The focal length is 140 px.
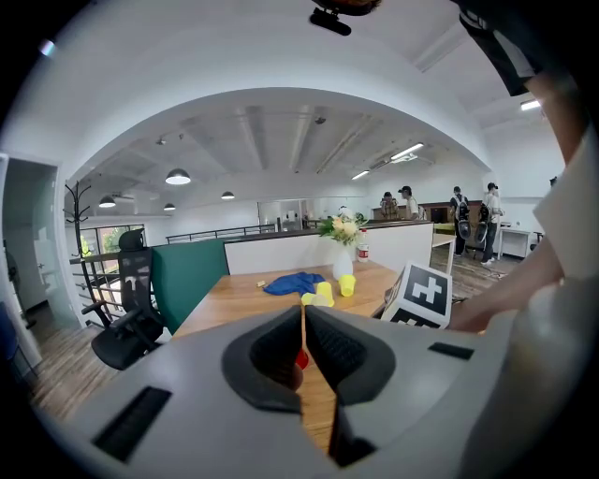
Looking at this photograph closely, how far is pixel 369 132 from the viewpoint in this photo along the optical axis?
2946 millimetres

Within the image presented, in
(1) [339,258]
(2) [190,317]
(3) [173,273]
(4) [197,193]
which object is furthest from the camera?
(4) [197,193]

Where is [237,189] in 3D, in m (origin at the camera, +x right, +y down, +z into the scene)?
(-2.283, -1.782, 4.760)

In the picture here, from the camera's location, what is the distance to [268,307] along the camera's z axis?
0.493 m

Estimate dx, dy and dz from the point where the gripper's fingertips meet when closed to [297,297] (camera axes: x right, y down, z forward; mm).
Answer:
(-19, 193, 443)

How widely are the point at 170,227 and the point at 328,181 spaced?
6.546 metres

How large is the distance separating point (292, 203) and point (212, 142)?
3177 millimetres

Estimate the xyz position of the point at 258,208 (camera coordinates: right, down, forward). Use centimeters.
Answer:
(-148.3, -108.6, 493.6)

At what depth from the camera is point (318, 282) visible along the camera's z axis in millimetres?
677

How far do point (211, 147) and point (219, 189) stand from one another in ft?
6.133

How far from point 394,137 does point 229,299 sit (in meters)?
4.899

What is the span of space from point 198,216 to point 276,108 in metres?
4.522

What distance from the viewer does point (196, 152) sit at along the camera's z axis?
2.948m

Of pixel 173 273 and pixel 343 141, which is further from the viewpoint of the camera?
pixel 343 141

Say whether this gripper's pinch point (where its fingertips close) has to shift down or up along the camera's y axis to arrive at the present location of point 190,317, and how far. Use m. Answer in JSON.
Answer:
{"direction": "down", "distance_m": 0.240}

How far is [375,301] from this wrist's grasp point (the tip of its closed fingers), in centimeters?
48.8

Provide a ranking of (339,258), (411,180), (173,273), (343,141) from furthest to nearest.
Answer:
1. (411,180)
2. (343,141)
3. (173,273)
4. (339,258)

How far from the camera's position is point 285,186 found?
5.003 meters

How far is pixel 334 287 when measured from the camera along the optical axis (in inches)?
24.18

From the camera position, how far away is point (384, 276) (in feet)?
2.164

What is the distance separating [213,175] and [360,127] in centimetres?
498.2

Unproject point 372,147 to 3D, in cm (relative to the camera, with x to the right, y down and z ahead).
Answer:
(226.1, -284.8, 368.6)

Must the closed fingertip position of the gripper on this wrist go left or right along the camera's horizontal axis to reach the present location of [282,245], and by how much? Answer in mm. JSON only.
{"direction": "left", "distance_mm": 116}

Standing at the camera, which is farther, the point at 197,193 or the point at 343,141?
the point at 197,193

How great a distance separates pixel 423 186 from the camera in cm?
355.9

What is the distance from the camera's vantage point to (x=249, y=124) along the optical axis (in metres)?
2.555

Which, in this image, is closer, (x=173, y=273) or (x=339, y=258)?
(x=339, y=258)
